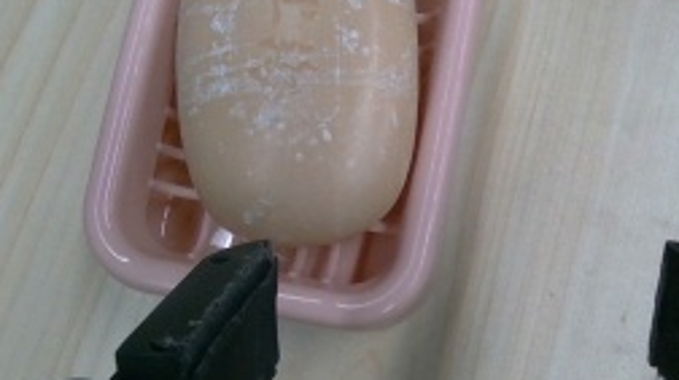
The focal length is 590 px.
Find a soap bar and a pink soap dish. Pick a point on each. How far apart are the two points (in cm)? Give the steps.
Soap bar: pixel (297, 39), depth ~ 13.0 cm
Pink soap dish: pixel (354, 284), depth ~ 14.3 cm
Difference in the image plane ~ 5.7 cm
Depth difference = 14.3 - 13.0 = 1.3 cm
Straight-line distance = sqrt(difference in the image plane**2 + depth difference**2) = sqrt(5.7**2 + 1.3**2) = 5.8 cm
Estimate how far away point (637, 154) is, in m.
0.172
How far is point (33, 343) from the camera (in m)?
0.167
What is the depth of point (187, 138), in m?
0.134
